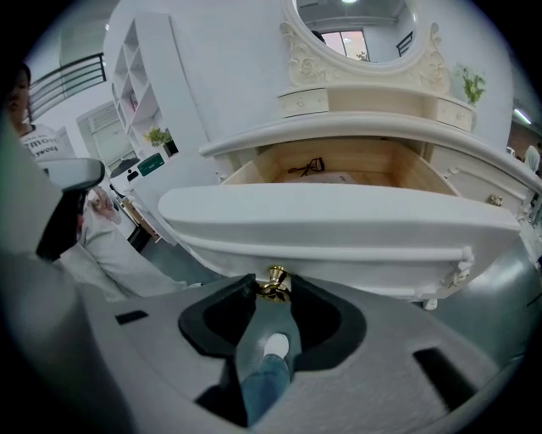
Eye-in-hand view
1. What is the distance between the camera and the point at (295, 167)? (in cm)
32.9
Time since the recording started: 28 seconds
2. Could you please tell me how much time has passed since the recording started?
28 seconds
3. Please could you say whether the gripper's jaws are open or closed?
Closed around something
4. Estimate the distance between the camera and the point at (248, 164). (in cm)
23.8
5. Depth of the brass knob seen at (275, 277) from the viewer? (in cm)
10.1
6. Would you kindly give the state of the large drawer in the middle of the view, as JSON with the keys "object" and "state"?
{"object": "drawer", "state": "open"}
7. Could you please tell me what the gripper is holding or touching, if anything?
A shiny gold-coloured knob
